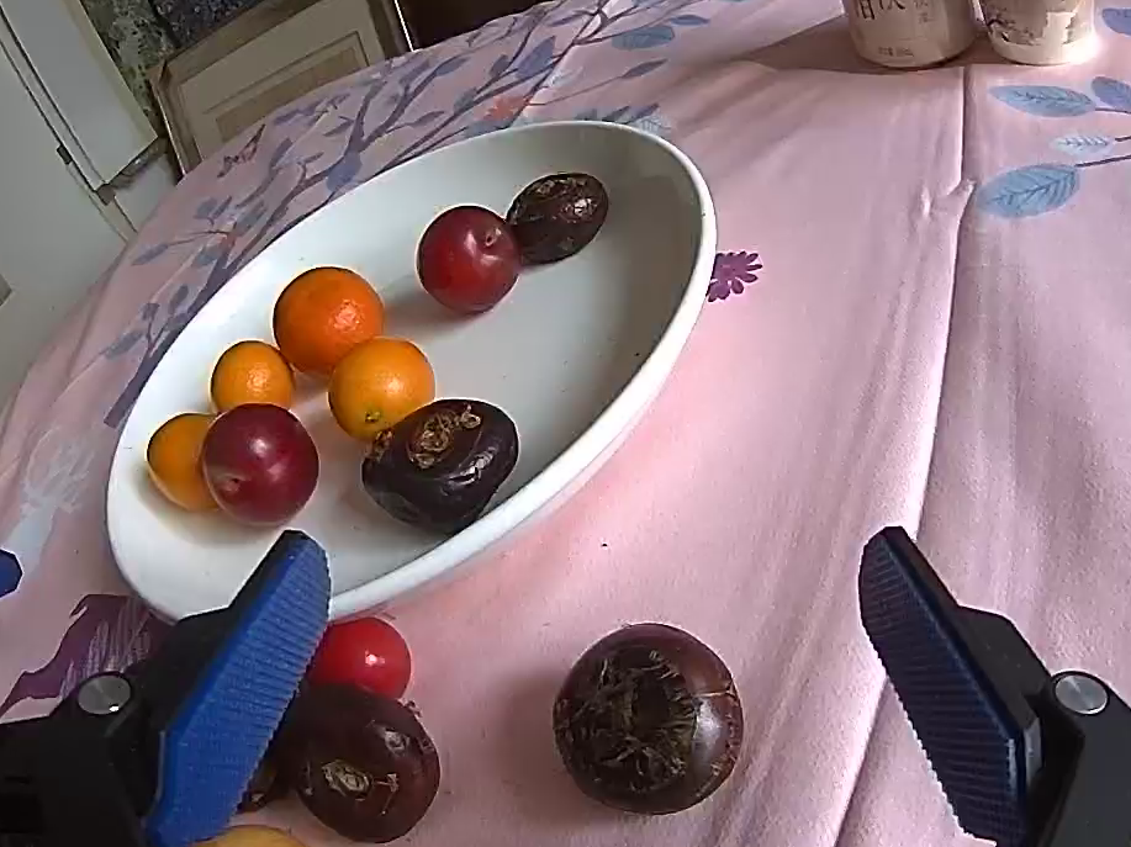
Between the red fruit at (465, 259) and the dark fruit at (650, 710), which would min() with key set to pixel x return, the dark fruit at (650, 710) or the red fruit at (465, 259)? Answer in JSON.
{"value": "the red fruit"}
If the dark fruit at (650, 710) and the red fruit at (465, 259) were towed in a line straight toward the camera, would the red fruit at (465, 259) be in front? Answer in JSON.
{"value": "no"}
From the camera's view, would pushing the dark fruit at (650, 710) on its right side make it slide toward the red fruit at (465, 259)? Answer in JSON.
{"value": "yes"}
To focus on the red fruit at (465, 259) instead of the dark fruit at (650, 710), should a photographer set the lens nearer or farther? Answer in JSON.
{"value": "farther"}
